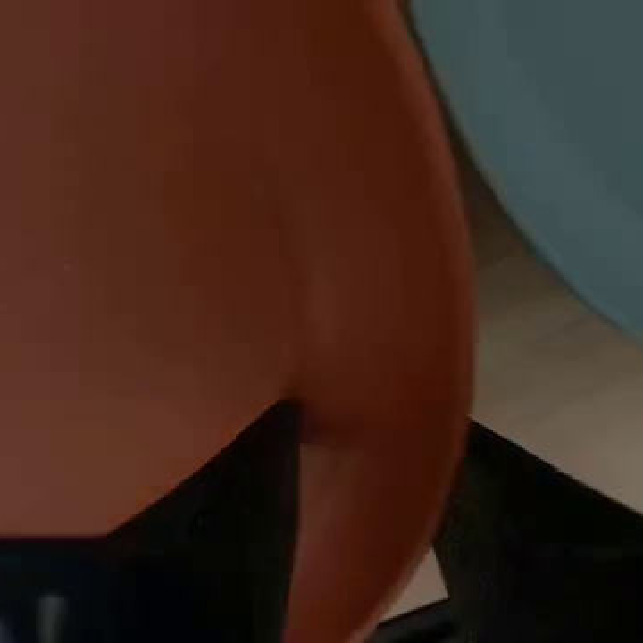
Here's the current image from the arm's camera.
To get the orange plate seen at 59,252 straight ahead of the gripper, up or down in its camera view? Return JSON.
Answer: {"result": "up"}
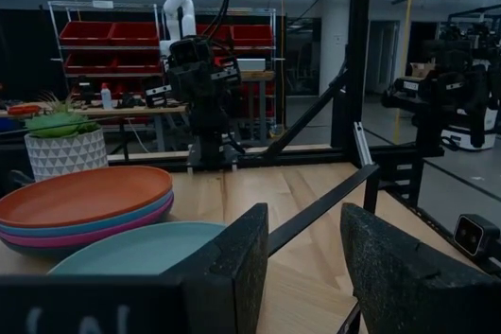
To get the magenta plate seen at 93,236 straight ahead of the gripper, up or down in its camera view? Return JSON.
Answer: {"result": "down"}
